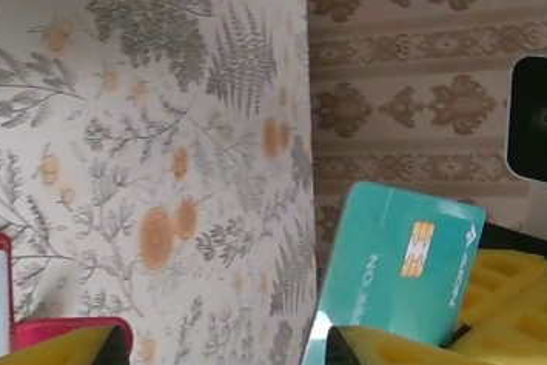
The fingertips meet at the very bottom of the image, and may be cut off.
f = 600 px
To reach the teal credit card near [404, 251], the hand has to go right.
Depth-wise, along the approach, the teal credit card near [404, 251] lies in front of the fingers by two centimetres.
